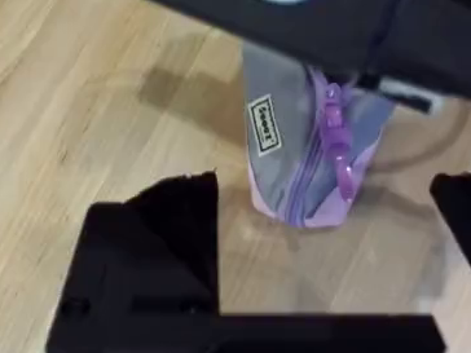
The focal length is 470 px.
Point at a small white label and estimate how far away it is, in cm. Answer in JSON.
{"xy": [262, 107], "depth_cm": 33.0}
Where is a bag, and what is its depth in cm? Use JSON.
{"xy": [316, 119], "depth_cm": 28.3}
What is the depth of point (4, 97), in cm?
40.4
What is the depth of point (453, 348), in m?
0.330
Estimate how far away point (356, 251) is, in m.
0.349
